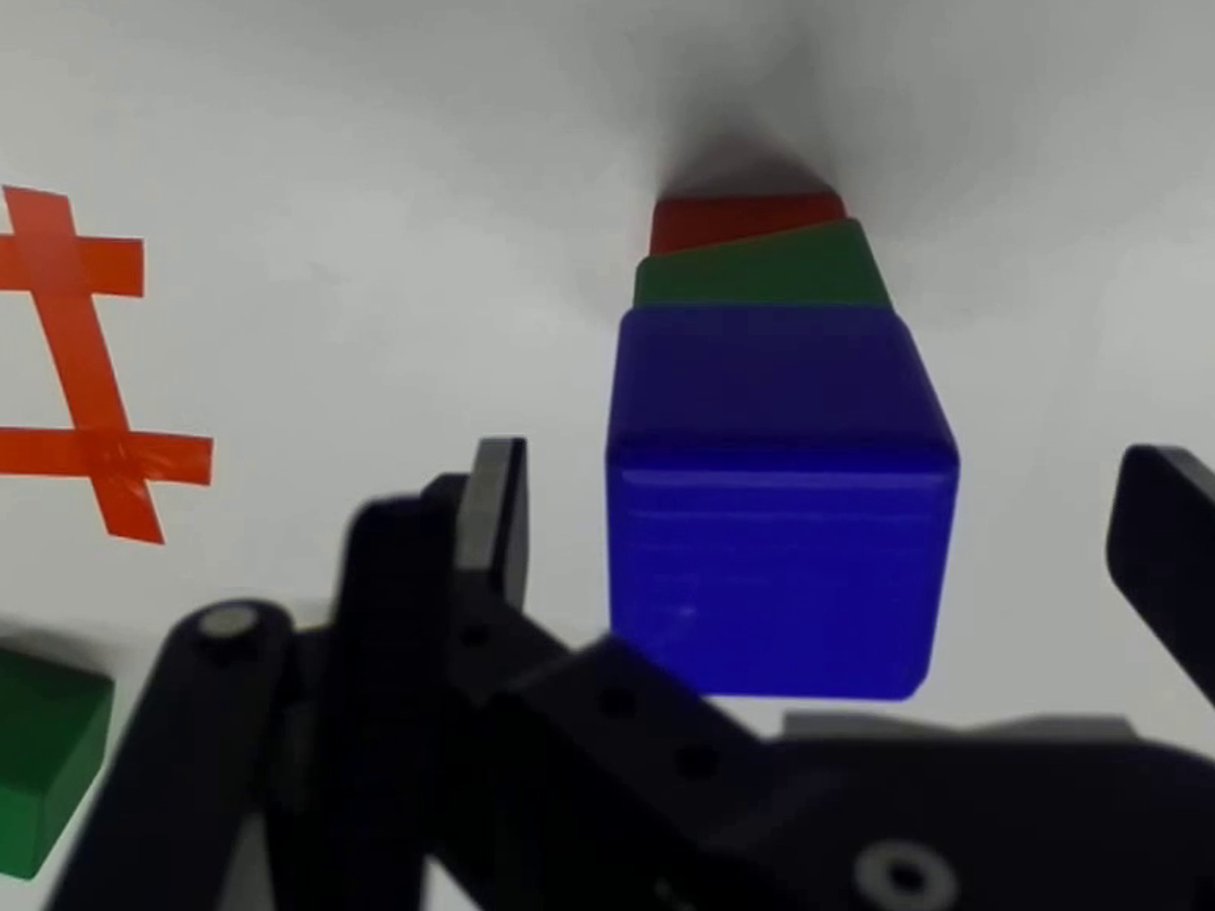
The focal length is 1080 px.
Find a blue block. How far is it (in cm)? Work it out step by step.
Pixel: (781, 497)
Edge pixels: (608, 502), (952, 502)
Apparent size = 952 - 608 = 344 px
Actual size: about 4.9 cm
Distance = focal length * actual size / apparent size = 1080 * 4.9 / 344 = 15.4 cm
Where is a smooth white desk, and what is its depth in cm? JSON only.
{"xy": [324, 63], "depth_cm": 27.9}
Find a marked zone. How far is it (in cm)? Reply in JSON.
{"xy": [84, 348], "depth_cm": 32.5}
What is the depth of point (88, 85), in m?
0.286
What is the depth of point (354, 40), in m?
0.276
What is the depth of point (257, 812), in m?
0.084
